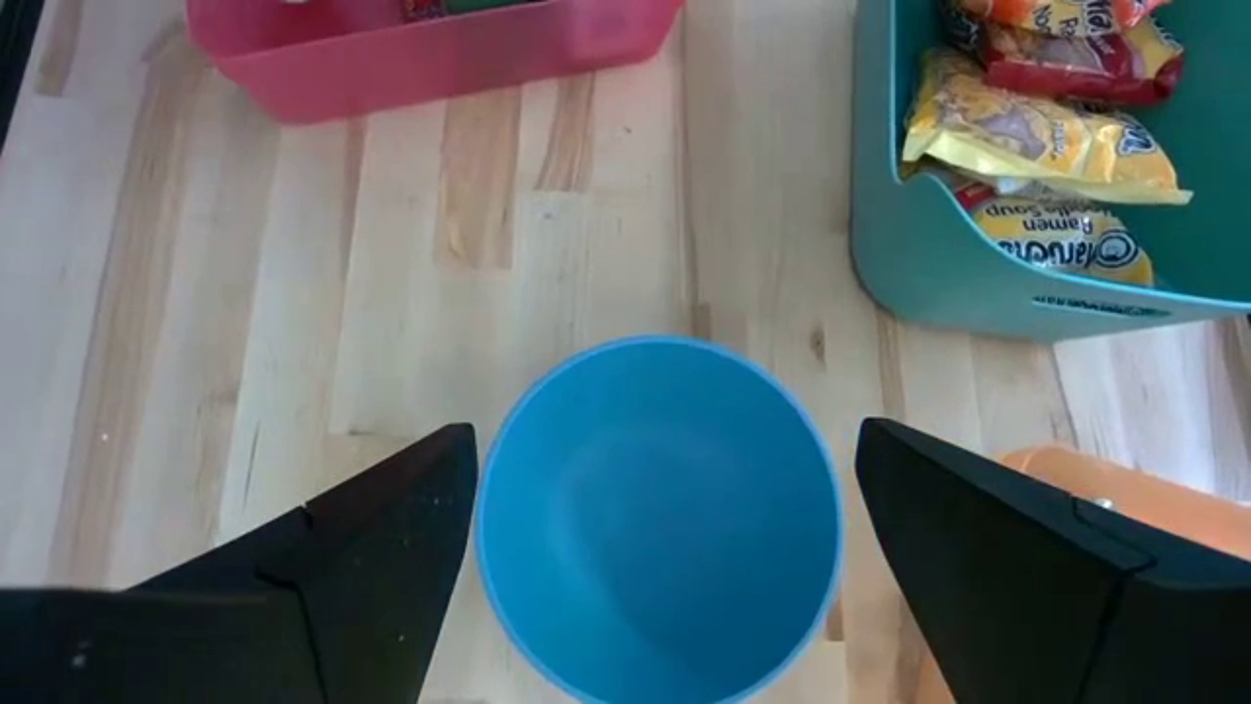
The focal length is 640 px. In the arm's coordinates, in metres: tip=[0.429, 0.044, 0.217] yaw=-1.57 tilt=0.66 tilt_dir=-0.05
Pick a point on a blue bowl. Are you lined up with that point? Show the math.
Blue bowl: pixel (661, 517)
Spot straight below the gripper: (624, 512)
Offset right in the picture ≈ 0.019 m
Offset up in the picture ≈ -0.002 m
Picture right, in the arm's axes = (cos(yaw), sin(yaw)) = (cos(-1.57), sin(-1.57)) = (0.001, -1.000)
Picture up, in the arm's axes = (-sin(yaw), cos(yaw)) = (1.000, 0.001)
Move = offset right · picture right + offset up · picture up = 0.019 · (0.001, -1.000) + (-0.002) · (1.000, 0.001) = (-0.002, -0.019) m
Goal = tip + move = (0.429, 0.044) + (-0.002, -0.019) = (0.427, 0.025) m
Distance to move = √((-0.002)² + (-0.019)²) = 0.019 m
Lined up (within 0.02 m)? 0.019 < 0.02, so yes
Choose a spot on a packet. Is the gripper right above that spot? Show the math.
Packet: pixel (1019, 137)
Spot straight below the gripper: (624, 512)
Offset right in the picture ≈ 0.189 m
Offset up in the picture ≈ 0.175 m
Picture right, in the arm's axes = (cos(yaw), sin(yaw)) = (cos(-1.57), sin(-1.57)) = (0.001, -1.000)
Picture up, in the arm's axes = (-sin(yaw), cos(yaw)) = (1.000, 0.001)
Move = offset right · picture right + offset up · picture up = 0.189 · (0.001, -1.000) + 0.175 · (1.000, 0.001) = (0.175, -0.189) m
Goal = tip + move = (0.429, 0.044) + (0.175, -0.189) = (0.604, -0.145) m
Distance to move = √(0.175² + (-0.189)²) = 0.258 m
Lined up (within 0.02 m)? 0.258 ≥ 0.02, so no
